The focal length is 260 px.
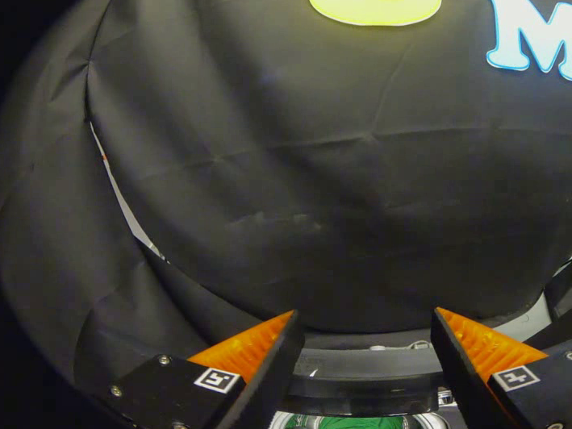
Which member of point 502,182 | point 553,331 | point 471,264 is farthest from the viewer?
point 471,264

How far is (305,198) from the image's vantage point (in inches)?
23.61

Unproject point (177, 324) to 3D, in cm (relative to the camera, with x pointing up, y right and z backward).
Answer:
(-32.7, -31.9, -61.7)

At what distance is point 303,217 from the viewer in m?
0.627

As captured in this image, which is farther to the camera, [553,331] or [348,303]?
[348,303]

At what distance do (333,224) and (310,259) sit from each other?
132mm

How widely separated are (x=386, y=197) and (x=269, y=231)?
0.962ft

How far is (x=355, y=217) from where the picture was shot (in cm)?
61.8

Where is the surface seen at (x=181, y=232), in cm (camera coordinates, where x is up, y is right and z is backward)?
(-4.9, -26.2, -61.3)

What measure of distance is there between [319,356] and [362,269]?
44.8cm

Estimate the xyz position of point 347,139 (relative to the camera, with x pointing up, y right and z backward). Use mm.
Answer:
(176, 119, -511)

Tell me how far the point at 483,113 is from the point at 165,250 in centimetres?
85.6

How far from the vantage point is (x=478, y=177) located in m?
0.503

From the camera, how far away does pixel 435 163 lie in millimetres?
510

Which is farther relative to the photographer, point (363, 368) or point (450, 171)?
point (450, 171)

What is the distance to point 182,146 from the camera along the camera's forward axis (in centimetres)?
50.6

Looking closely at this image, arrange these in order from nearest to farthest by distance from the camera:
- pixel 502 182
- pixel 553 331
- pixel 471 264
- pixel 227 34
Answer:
pixel 553 331
pixel 227 34
pixel 502 182
pixel 471 264

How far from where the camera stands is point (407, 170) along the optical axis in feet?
1.743

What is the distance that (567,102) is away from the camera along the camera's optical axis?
306mm

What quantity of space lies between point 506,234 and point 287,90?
0.737m

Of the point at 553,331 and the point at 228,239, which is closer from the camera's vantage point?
the point at 553,331

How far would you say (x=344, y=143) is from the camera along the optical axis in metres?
0.515

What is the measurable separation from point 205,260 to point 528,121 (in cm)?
90.5
